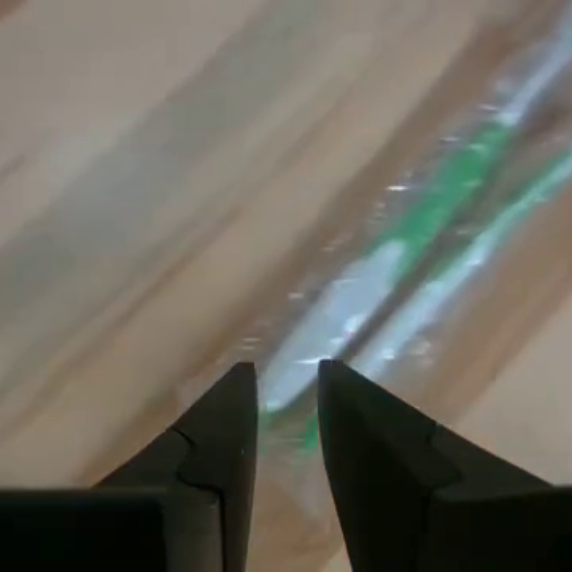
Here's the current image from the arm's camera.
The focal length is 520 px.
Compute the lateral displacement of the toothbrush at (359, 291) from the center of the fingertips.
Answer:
0.023m to the right
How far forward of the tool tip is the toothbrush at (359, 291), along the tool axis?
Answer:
approximately 0.044m
